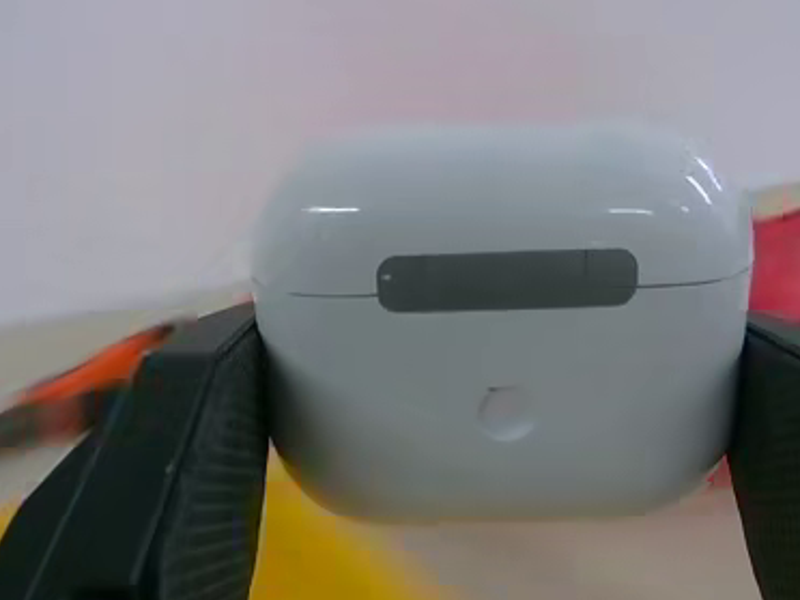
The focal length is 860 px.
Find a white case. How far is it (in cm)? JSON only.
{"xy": [502, 319], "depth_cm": 8.4}
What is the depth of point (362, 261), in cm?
8.4
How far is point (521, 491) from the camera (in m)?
0.09
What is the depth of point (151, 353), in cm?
8.1
